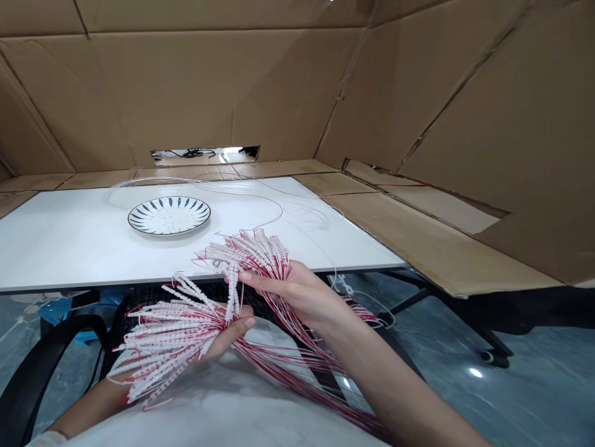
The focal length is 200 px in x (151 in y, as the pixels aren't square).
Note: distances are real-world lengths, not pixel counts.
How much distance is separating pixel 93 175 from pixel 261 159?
0.633 meters

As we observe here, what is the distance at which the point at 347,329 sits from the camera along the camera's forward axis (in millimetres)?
216

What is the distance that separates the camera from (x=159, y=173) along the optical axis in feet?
1.847

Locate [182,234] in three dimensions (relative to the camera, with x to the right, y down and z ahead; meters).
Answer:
(-0.216, 0.030, 0.343)

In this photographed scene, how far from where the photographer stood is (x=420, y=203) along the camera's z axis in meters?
0.649

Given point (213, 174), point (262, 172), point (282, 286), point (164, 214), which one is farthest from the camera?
point (262, 172)

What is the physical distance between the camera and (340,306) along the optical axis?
0.719 ft

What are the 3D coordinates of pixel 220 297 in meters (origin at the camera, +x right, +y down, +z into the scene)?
(-0.156, 0.215, 0.402)

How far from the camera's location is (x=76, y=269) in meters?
0.221

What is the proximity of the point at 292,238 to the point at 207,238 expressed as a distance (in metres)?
0.167

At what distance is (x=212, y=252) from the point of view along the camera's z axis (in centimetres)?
23.8

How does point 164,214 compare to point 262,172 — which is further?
point 262,172

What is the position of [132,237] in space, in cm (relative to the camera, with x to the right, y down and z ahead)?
(-31.7, 4.1, 30.7)

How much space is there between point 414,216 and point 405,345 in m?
0.888

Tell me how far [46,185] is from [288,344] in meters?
0.840

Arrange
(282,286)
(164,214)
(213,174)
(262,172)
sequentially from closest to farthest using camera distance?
(282,286) → (164,214) → (213,174) → (262,172)

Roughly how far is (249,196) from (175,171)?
0.328m

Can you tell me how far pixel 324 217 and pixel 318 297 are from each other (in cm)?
32.3

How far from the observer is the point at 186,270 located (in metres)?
0.285

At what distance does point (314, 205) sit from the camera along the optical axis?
0.562m

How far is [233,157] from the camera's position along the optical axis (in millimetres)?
812
